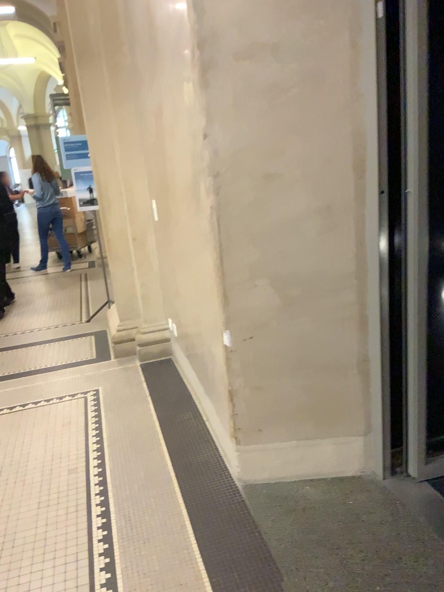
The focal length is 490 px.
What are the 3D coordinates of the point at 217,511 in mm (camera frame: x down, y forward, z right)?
(936, 2127, -24)

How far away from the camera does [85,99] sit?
11.8ft

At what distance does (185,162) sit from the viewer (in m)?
2.23

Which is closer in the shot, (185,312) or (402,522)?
(402,522)

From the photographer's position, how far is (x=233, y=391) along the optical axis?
219cm

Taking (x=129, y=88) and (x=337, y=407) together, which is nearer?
(x=337, y=407)

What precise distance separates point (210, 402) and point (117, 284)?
172 cm

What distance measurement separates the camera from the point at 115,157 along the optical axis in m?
3.63

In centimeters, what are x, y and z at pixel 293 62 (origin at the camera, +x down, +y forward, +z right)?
(-86, 183, 26)

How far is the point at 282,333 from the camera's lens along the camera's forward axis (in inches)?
83.4

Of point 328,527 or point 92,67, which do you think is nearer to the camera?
point 328,527

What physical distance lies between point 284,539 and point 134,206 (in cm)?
255

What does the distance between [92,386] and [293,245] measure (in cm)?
212

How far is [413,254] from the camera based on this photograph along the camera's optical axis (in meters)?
1.93

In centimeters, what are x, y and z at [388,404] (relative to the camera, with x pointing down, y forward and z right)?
(49, 220, 74)

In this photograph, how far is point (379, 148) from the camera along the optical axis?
188cm

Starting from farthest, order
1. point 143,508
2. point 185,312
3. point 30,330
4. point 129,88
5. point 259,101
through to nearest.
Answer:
point 30,330 → point 129,88 → point 185,312 → point 143,508 → point 259,101

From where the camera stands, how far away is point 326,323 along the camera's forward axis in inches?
83.0

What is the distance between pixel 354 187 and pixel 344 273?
35 centimetres

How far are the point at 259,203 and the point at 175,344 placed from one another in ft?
5.85

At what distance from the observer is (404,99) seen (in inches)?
70.8

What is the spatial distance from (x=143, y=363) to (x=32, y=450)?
47.9 inches

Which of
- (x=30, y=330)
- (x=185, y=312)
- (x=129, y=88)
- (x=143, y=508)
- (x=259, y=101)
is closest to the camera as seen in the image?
(x=259, y=101)
